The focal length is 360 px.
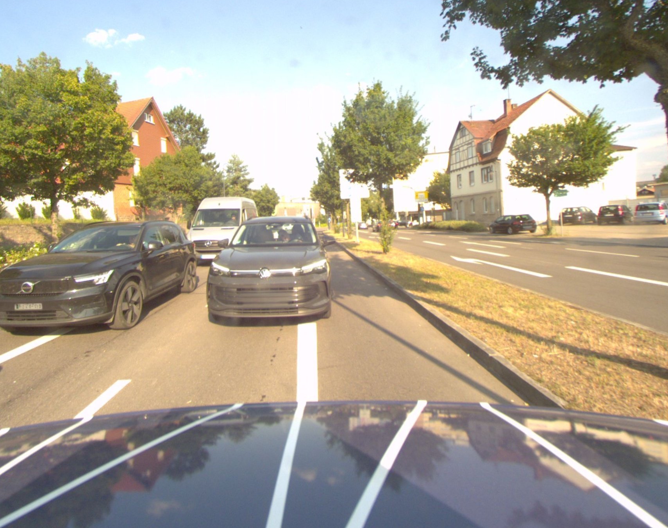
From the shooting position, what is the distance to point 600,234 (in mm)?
23543

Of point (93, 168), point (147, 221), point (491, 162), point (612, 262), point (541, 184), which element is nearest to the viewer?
point (612, 262)

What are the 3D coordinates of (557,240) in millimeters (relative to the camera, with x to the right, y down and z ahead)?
(12595, -1457, 21519)

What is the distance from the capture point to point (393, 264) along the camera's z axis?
11.7 metres

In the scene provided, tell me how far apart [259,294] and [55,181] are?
15.0m

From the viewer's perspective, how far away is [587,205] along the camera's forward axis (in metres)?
34.3

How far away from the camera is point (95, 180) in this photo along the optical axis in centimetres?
1625

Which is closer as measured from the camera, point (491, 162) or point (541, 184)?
point (541, 184)

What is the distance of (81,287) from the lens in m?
4.35

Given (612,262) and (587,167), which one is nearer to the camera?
(612,262)

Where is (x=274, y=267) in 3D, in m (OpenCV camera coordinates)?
(-0.85, 0.03, 4.96)

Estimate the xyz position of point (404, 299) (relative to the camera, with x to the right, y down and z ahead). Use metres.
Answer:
(1.27, 0.63, 6.84)

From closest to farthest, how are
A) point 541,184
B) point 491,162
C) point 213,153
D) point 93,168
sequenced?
point 93,168, point 541,184, point 491,162, point 213,153

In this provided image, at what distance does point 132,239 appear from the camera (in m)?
6.02

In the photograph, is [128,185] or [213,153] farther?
[213,153]

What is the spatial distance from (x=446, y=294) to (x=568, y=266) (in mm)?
6468

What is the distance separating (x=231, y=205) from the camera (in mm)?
13271

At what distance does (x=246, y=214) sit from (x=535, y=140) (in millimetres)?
18123

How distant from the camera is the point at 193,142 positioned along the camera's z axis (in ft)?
134

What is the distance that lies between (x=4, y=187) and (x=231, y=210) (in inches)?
343

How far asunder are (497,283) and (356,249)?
30.0ft

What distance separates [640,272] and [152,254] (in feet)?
38.9

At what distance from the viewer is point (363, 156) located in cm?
1137
